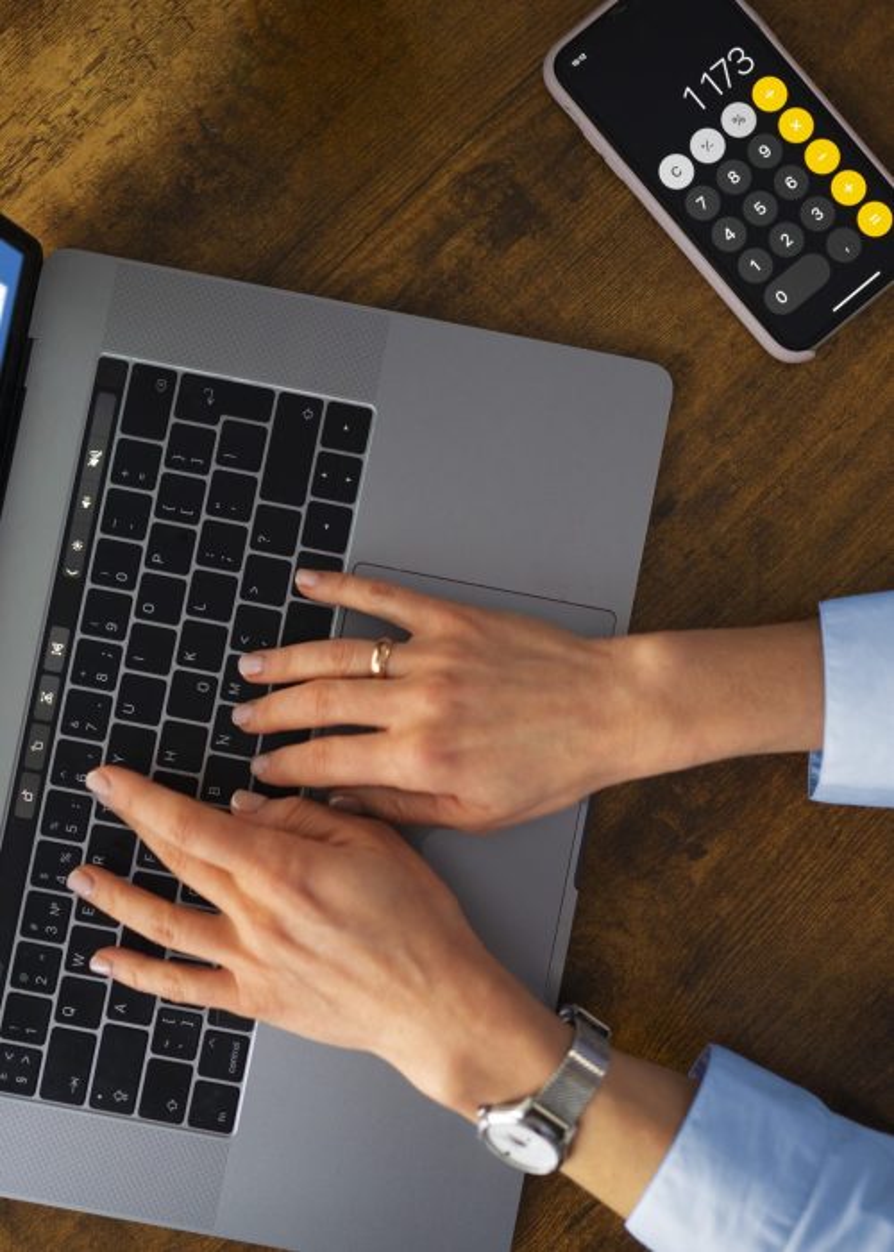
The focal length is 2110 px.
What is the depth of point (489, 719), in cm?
74.8
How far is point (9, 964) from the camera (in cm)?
76.0
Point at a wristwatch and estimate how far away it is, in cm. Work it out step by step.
Location: (551, 1104)
Edge pixels: (506, 1163), (605, 1025)
Size in pixels = sqrt((605 - 506)^2 + (1163 - 1025)^2) = 170 px
True size: about 5.9 cm
Distance = focal length * true size / size in pixels = 2110 * 5.9 / 170 = 73.2 cm
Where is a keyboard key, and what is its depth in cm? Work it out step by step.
Location: (292, 449)
Edge pixels: (281, 503), (303, 396)
Size in pixels = sqrt((303 - 281)^2 + (503 - 396)^2) = 109 px
True size: about 4.0 cm
Distance = focal length * true size / size in pixels = 2110 * 4.0 / 109 = 77.4 cm
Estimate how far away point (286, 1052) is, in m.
0.760
